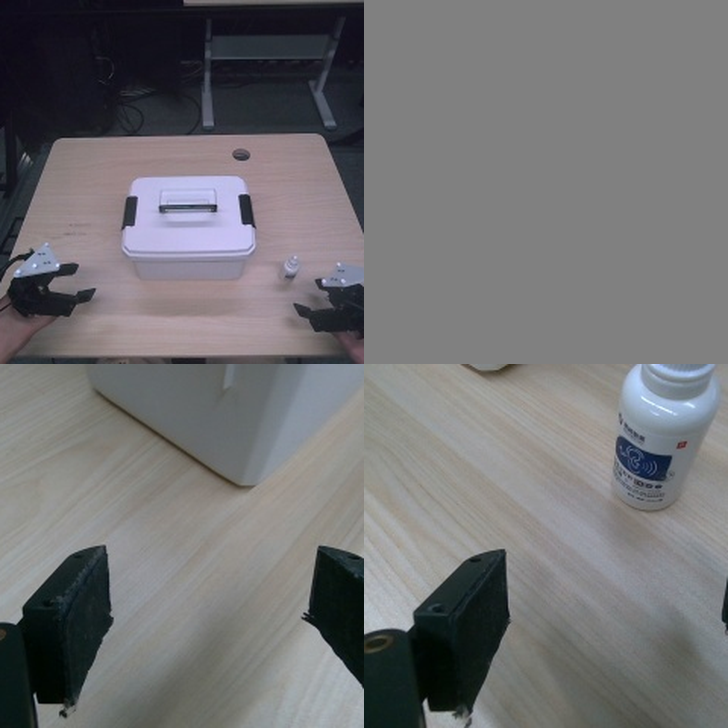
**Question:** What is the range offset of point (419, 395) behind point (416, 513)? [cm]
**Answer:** I'd say 2.9 centimeters.

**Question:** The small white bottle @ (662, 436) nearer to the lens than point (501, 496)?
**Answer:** yes

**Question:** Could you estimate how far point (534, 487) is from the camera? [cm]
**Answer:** Looks like 14.6 centimeters.

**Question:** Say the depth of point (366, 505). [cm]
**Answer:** 15.0 centimeters, roughly.

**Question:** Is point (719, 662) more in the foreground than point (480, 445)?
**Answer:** yes

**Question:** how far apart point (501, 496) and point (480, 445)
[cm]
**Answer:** Around 3.1 centimeters, point to point.

